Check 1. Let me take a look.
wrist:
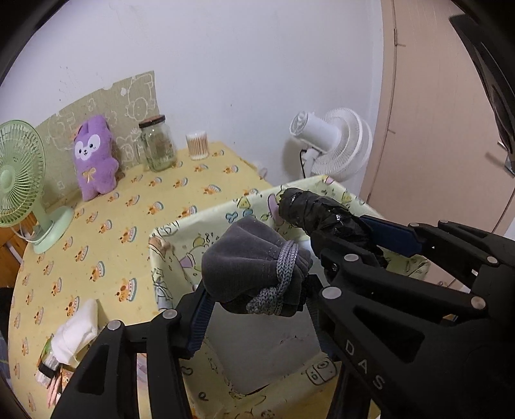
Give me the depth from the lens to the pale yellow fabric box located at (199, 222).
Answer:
16.6 centimeters.
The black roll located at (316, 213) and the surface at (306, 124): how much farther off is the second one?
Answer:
39.1 centimeters.
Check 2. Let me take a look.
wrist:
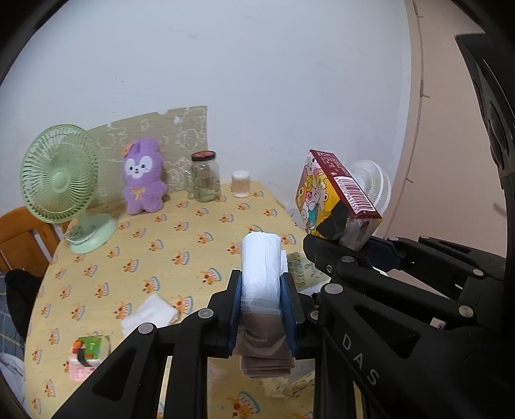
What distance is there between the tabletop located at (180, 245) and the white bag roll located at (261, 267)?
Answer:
35.2 centimeters.
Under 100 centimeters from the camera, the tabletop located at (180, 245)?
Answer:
Yes.
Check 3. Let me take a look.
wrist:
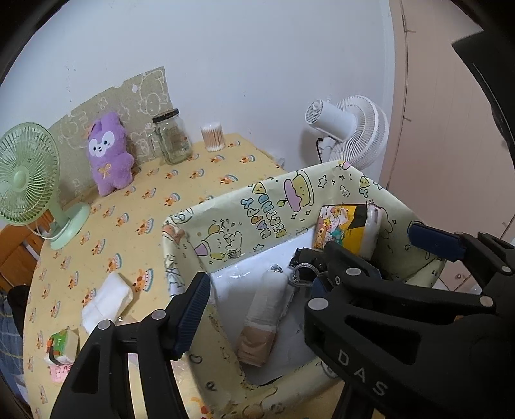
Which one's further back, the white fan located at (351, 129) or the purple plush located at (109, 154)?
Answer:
The white fan.
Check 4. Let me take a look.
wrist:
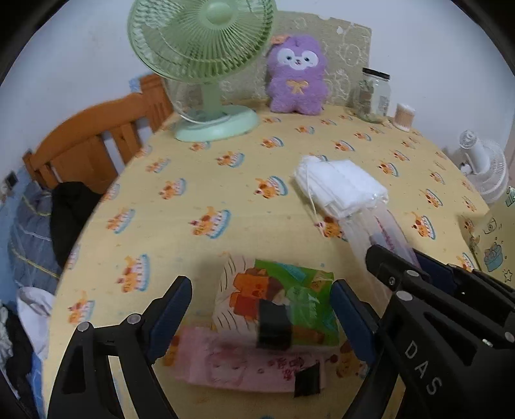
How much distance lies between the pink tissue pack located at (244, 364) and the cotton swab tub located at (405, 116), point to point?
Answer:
60.4 centimeters.
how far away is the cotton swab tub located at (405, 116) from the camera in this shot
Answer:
35.9 centimeters.
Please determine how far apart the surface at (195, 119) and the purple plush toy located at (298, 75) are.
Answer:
23.8 centimeters.
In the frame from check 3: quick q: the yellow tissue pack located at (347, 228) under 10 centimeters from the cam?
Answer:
No.
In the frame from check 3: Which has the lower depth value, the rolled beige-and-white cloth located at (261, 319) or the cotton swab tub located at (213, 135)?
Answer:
The rolled beige-and-white cloth.
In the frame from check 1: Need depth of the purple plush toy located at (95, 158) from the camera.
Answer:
35.4 centimeters.
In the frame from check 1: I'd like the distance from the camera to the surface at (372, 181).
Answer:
105.2 centimeters.
